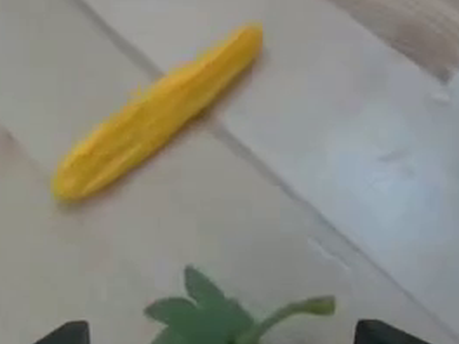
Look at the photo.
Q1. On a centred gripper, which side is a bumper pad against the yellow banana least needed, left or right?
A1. Right.

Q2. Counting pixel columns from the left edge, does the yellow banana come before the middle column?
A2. Yes.

